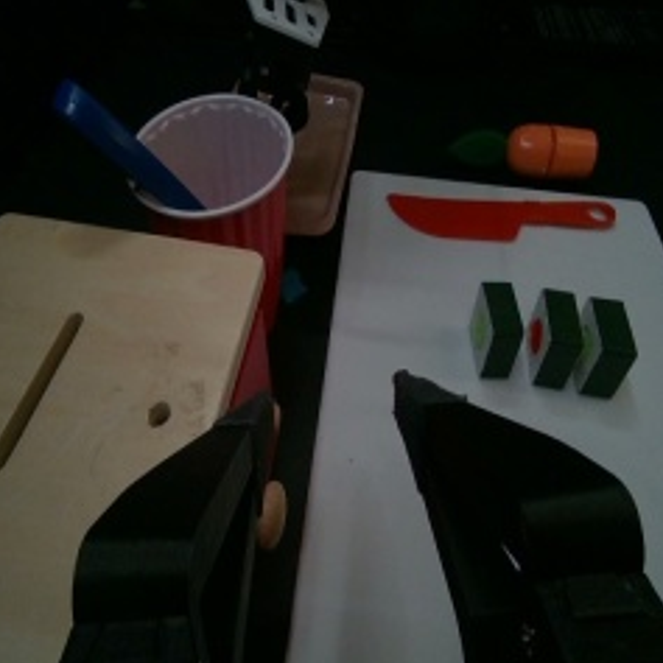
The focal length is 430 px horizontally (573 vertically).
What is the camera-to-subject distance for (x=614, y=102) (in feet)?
1.527

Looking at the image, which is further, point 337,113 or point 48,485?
point 337,113

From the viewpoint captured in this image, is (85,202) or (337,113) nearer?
(85,202)

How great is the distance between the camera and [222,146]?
28.1 centimetres

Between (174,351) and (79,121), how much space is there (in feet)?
0.282

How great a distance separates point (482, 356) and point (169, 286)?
0.619ft

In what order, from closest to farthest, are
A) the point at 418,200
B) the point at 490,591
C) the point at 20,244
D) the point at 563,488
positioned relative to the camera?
the point at 563,488
the point at 490,591
the point at 20,244
the point at 418,200

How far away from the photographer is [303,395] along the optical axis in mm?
279

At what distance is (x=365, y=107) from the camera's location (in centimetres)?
46.1

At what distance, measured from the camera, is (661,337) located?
297 millimetres

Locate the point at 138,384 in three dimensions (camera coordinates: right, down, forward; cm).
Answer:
(-7.2, 1.5, 15.9)

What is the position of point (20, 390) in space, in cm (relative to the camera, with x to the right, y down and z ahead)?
(-11.5, 1.6, 15.7)

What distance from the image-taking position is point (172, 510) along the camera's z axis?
0.255ft

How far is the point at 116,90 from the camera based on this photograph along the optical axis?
0.487 m

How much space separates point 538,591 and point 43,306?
193 mm

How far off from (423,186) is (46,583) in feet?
1.128

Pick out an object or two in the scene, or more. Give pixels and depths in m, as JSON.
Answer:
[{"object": "white cutting board", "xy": [390, 281], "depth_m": 0.325}, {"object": "blue knife", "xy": [121, 141], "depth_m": 0.189}, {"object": "orange toy", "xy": [555, 149], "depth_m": 0.372}, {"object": "wooden box", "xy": [107, 331], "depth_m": 0.171}, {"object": "red knife", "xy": [499, 219], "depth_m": 0.359}]

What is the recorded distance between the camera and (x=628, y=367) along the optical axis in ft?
0.821
